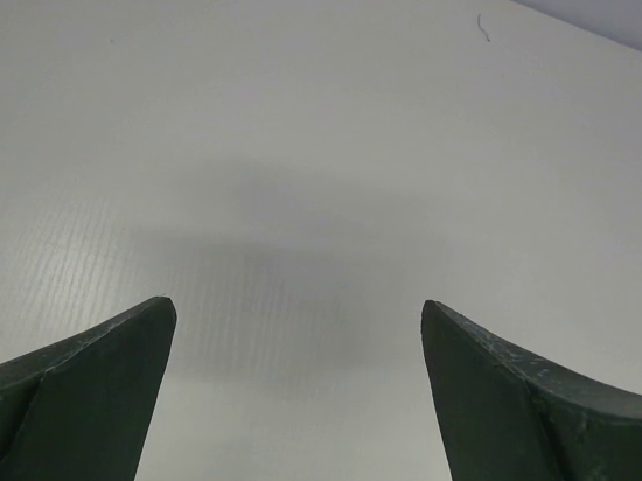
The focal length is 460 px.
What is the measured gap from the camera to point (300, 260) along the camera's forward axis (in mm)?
302

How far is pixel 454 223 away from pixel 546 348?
0.373 ft

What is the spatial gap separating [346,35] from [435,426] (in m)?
0.32

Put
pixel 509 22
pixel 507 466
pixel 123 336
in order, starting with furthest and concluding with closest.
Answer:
pixel 509 22, pixel 123 336, pixel 507 466

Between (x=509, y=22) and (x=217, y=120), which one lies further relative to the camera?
(x=509, y=22)

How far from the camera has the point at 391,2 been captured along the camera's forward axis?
0.43 meters

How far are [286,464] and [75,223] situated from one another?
0.611 feet

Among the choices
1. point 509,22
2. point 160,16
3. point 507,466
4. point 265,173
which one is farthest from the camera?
point 509,22

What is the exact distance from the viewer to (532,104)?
43.8 cm

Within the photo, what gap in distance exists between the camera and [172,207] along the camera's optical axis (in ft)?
0.95

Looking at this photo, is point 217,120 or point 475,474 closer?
point 475,474

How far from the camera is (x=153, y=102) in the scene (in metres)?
0.32

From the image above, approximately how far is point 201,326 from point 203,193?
0.291ft

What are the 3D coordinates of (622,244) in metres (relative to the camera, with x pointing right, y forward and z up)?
(0.265, 0.402, -0.004)

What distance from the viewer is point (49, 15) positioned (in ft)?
1.05

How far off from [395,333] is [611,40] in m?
0.45

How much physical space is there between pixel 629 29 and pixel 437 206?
1.160 feet

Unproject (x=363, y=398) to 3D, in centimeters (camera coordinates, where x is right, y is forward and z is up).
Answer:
(2.6, 27.8, -9.7)

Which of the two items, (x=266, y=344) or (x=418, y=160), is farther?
(x=418, y=160)

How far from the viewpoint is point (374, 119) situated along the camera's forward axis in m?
0.37

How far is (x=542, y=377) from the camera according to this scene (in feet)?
0.27

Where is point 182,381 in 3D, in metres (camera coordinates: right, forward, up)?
(-0.077, 0.251, -0.079)

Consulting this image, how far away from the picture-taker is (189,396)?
0.25m
